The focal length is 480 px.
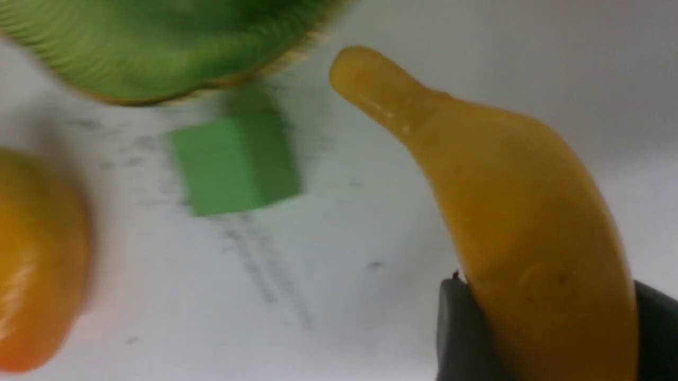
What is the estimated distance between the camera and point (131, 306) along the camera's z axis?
265mm

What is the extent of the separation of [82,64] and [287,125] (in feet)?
0.28

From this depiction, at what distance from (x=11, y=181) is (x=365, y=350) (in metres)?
0.18

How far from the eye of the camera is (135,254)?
0.837ft

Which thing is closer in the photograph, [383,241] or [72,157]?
[383,241]

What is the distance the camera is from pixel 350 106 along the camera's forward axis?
0.616ft

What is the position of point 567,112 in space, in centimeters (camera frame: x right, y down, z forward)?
(7.1, -2.8, 15.8)

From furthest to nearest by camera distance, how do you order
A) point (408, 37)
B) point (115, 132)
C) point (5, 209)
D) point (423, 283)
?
point (115, 132)
point (5, 209)
point (423, 283)
point (408, 37)

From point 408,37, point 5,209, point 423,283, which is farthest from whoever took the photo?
point 5,209

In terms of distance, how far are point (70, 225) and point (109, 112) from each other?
0.06 m

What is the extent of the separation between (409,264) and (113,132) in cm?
16.2

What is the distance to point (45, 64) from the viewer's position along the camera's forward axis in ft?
0.65

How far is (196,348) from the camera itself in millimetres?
252

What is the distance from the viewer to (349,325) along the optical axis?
21.1cm

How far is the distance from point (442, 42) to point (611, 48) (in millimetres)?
53

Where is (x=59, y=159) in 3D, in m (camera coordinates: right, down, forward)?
(-0.157, -0.022, 0.262)

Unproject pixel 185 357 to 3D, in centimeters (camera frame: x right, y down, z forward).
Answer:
(-8.7, 8.5, 25.7)

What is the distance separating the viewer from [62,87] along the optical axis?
0.814 feet

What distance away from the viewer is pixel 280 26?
178 mm

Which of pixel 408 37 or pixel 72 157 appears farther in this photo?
pixel 72 157

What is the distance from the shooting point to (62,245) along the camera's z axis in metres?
0.24

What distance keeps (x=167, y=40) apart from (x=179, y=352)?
0.522 ft

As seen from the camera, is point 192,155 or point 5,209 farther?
point 5,209
